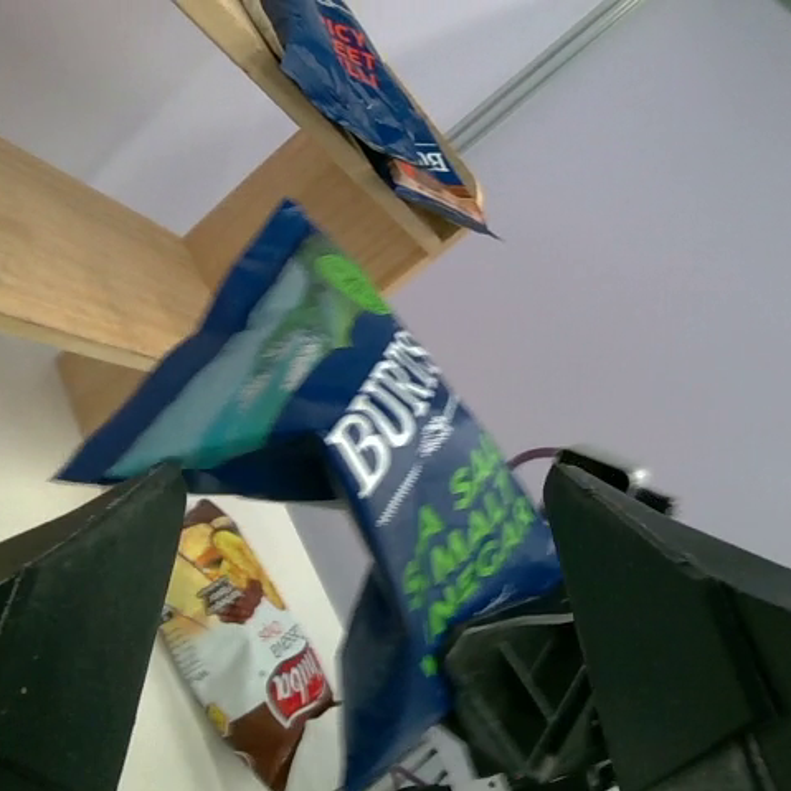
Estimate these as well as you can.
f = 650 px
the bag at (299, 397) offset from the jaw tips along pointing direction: 2.8 centimeters
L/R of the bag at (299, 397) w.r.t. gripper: left
